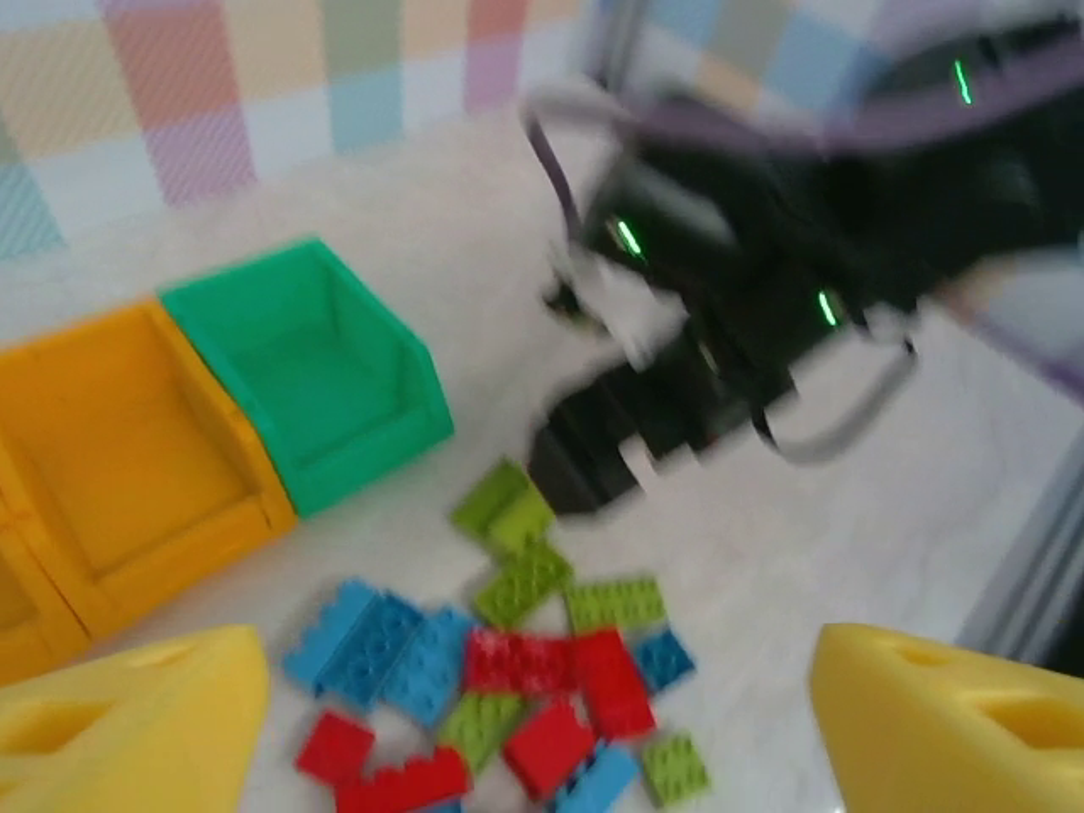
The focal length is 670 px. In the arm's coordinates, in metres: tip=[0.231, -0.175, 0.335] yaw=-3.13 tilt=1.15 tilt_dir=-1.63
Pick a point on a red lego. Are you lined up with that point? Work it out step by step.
Red lego: at (551, 744)
Where the gripper would land if it went straight down: below the picture
Offset right in the picture ≈ 0.054 m
Offset up in the picture ≈ 0.056 m
Picture right, in the arm's axes = (cos(yaw), sin(yaw)) = (cos(-3.13), sin(-3.13)) = (-1.000, -0.012)
Picture up, in the arm's axes = (-sin(yaw), cos(yaw)) = (0.012, -1.000)
Move = offset right · picture right + offset up · picture up = 0.054 · (-1.000, -0.012) + 0.056 · (0.012, -1.000) = (-0.053, -0.057) m
Target = tip + move = (0.231, -0.175) + (-0.053, -0.057) = (0.178, -0.232) m
Distance to move = √((-0.053)² + (-0.057)²) = 0.078 m
Lined up (within 0.02 m)? 0.078 ≥ 0.02, so no
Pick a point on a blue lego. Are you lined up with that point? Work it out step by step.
Blue lego: at (427, 676)
Where the gripper would land if it went straight down: below the picture
Offset right in the picture ≈ -0.015 m
Offset up in the picture ≈ 0.092 m
Picture right, in the arm's axes = (cos(yaw), sin(yaw)) = (cos(-3.13), sin(-3.13)) = (-1.000, -0.012)
Picture up, in the arm's axes = (-sin(yaw), cos(yaw)) = (0.012, -1.000)
Move = offset right · picture right + offset up · picture up = -0.015 · (-1.000, -0.012) + 0.092 · (0.012, -1.000) = (0.016, -0.092) m
Target = tip + move = (0.231, -0.175) + (0.016, -0.092) = (0.247, -0.267) m
Distance to move = √(0.016² + (-0.092)²) = 0.093 m
Lined up (within 0.02 m)? 0.093 ≥ 0.02, so no
